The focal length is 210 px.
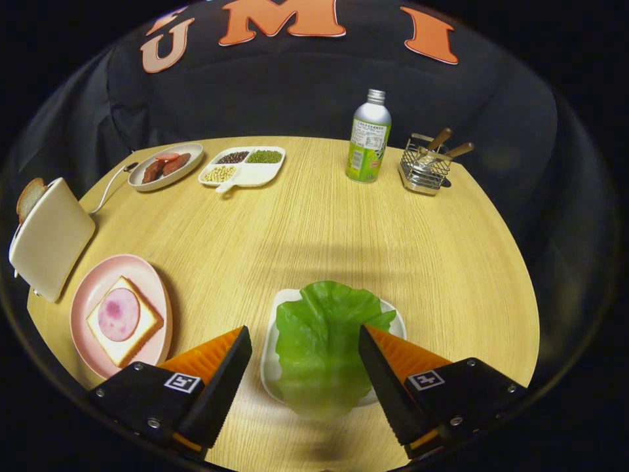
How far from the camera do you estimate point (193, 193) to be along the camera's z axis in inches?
13.92

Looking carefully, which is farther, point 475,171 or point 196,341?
point 475,171

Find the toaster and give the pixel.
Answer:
(51, 238)

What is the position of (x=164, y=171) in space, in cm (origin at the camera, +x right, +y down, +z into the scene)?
(-34.5, -17.7, 39.0)

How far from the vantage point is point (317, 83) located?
1.486 feet

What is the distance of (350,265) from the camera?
0.26 meters

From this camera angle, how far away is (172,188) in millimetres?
369

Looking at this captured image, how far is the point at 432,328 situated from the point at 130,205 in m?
0.59

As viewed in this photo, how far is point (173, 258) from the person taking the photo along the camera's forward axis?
25.0 centimetres

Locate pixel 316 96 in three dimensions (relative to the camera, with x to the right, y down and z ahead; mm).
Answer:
(11, -456, 491)

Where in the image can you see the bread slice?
(29, 197)

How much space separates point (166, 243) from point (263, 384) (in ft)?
0.85

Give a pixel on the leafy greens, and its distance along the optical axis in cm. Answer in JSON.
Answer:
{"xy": [320, 343], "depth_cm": 13.5}

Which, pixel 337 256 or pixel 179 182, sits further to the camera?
pixel 179 182

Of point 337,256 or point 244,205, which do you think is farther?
point 244,205

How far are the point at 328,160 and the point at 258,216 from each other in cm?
22.3

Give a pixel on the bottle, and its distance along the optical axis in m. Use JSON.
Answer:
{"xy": [369, 137], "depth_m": 0.297}

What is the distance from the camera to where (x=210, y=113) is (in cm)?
58.4

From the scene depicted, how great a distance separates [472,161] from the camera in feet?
1.72

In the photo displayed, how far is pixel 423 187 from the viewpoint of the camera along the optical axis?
1.158ft

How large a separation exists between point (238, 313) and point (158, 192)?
0.36 meters
